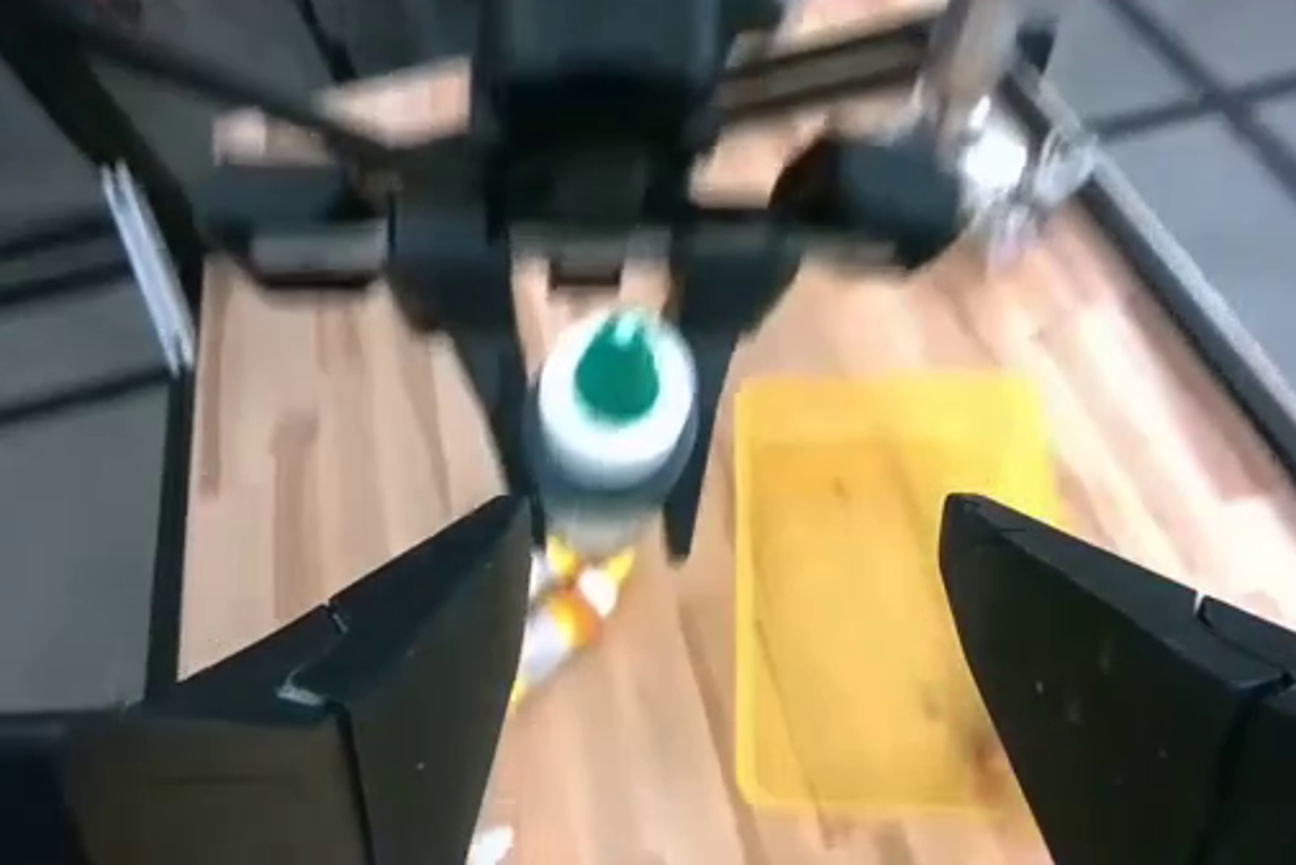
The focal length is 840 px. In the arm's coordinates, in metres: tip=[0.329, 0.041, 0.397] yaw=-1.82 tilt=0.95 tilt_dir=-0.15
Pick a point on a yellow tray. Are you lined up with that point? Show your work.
Yellow tray: pixel (866, 732)
Where the gripper would land, going straight down: (800, 843)
Gap right in the picture: about 0.041 m
Gap up in the picture: about 0.057 m
Picture right, in the arm's axes = (cos(yaw), sin(yaw)) = (cos(-1.82), sin(-1.82)) = (-0.247, -0.969)
Picture up, in the arm's axes = (-sin(yaw), cos(yaw)) = (0.969, -0.247)
Move = gap right * picture right + gap up * picture up = 0.041 * (-0.247, -0.969) + 0.057 * (0.969, -0.247) = (0.045, -0.054) m
Goal = tip + move = (0.329, 0.041) + (0.045, -0.054) = (0.374, -0.013) m
Length of the move = sqrt(0.045^2 + (-0.054)^2) = 0.070 m
Lined up (within 0.02 m)? 0.070 >= 0.02, so no
